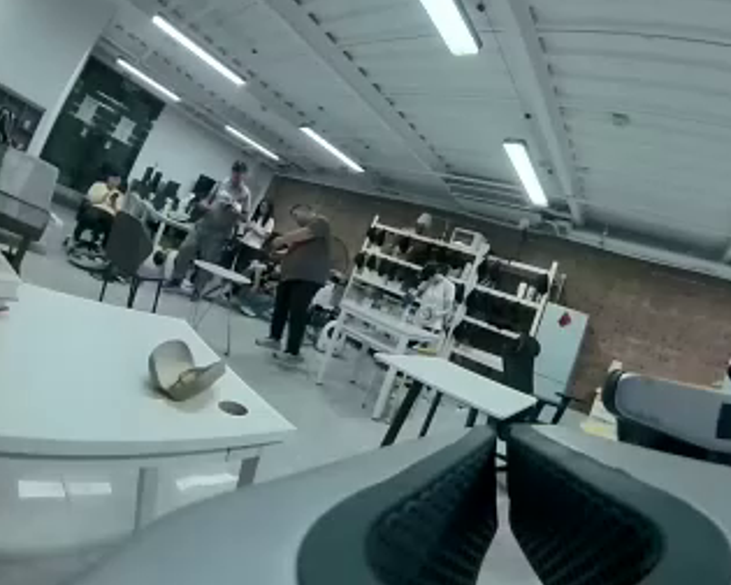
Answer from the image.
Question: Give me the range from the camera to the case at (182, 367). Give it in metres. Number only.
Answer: 0.759

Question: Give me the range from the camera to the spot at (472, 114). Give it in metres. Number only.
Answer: 3.084

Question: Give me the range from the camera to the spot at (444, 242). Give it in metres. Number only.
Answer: 4.691

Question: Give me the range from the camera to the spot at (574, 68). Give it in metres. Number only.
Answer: 1.786

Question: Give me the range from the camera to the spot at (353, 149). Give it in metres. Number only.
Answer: 5.059

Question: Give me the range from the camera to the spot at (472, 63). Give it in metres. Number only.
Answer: 2.313

